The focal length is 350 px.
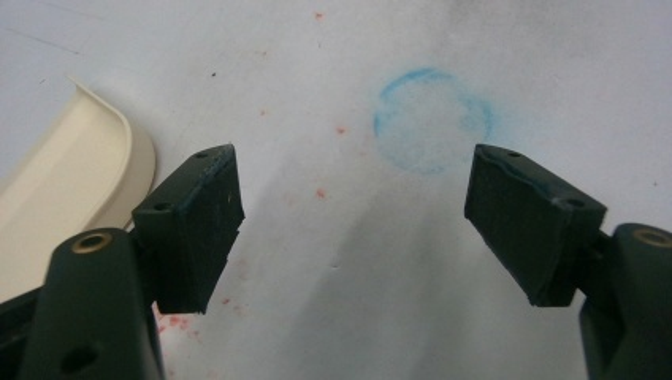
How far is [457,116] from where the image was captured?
0.447 feet

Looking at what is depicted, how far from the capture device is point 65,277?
0.205 ft

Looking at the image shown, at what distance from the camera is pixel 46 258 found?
0.167m

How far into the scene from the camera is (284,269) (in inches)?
5.24

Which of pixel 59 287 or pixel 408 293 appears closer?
pixel 59 287

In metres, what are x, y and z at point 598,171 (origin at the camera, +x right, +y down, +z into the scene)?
(0.088, -0.006, 0.115)

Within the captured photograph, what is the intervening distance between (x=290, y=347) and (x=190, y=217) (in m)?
0.069

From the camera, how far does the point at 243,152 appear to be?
16.0cm

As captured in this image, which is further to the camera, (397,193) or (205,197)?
(397,193)

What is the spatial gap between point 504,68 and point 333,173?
81 millimetres

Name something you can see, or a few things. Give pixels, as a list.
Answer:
- faint blue ring (431, 119)

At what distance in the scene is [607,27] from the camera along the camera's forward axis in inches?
5.20

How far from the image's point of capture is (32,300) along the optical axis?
0.064 m

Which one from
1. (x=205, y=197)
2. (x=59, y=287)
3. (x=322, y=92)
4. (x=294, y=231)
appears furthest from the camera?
(x=322, y=92)

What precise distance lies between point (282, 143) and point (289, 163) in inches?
0.46

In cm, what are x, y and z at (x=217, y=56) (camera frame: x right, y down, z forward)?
(-6.5, -7.4, 18.9)

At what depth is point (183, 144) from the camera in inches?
6.77

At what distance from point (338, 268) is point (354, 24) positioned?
11.9 cm
